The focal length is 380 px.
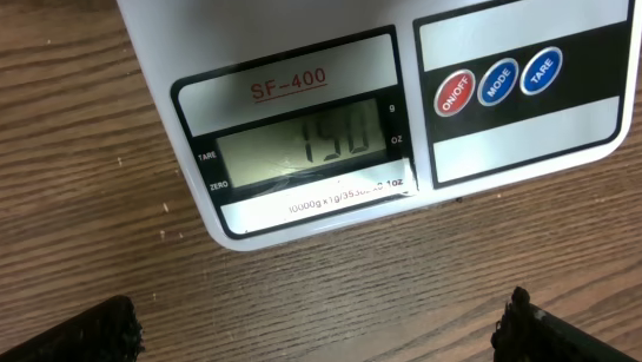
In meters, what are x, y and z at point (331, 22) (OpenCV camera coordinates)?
(0.003, -0.045, 0.109)

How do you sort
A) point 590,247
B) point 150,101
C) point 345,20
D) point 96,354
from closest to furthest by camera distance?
point 96,354 → point 345,20 → point 150,101 → point 590,247

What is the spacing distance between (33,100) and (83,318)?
8.9 centimetres

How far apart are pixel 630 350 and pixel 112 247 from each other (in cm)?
23.7

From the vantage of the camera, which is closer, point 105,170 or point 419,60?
point 419,60

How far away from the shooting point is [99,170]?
0.137m

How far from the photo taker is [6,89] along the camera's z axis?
12.8cm

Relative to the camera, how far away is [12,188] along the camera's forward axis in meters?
0.137

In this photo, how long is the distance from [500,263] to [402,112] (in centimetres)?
8.5

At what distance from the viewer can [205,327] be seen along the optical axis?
15.8 centimetres

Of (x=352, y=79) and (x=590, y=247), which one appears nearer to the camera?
(x=352, y=79)

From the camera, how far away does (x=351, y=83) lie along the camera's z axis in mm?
115

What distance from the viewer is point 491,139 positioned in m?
0.128

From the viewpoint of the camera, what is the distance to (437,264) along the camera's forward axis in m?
0.158

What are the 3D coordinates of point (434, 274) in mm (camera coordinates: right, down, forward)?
(47, 39, 159)

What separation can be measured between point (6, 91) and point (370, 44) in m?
0.121

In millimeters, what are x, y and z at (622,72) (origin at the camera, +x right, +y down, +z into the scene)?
(98, -35, 122)

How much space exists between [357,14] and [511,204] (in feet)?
0.323

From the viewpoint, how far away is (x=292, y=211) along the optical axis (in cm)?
13.1

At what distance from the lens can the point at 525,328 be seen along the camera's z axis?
8.8 centimetres

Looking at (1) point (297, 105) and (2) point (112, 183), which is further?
(2) point (112, 183)

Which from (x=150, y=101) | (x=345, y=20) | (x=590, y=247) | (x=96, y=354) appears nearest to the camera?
(x=96, y=354)

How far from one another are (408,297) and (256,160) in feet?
0.294
